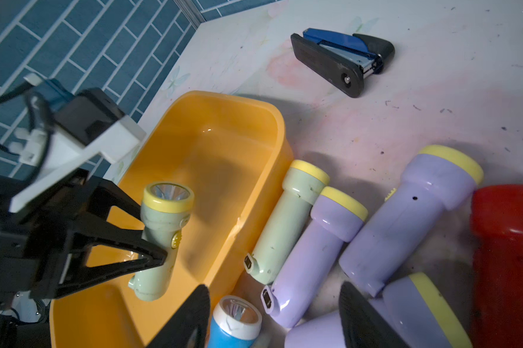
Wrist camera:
* **hand lateral shift for the lilac flashlight near x=339, y=216 (centimeters):** right by 6.0
* **axial distance tip to the lilac flashlight near x=339, y=216 (centimeters):** 7.8
